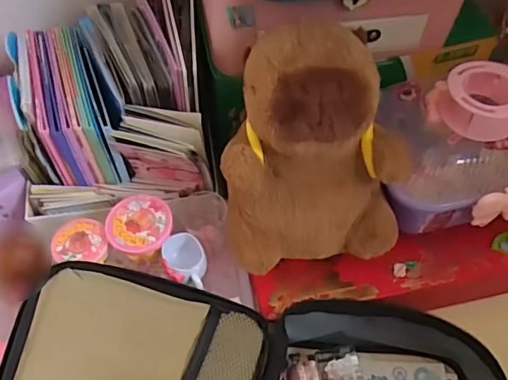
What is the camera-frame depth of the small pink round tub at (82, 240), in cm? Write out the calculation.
Edges: (50, 243), (108, 243)
Actual size across the line of sight ≈ 5.9 cm
Apparent size = 108 − 50 = 58 px
Focal length ≈ 500 px
Depth = focal length × actual size ÷ apparent size = 500 × 5.9 ÷ 58 = 50.9 cm
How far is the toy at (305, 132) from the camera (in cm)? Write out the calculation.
Edges: (317, 22), (317, 259)
Actual size across the line of sight ≈ 20.9 cm
Apparent size = 259 − 22 = 237 px
Depth = focal length × actual size ÷ apparent size = 500 × 20.9 ÷ 237 = 44.1 cm
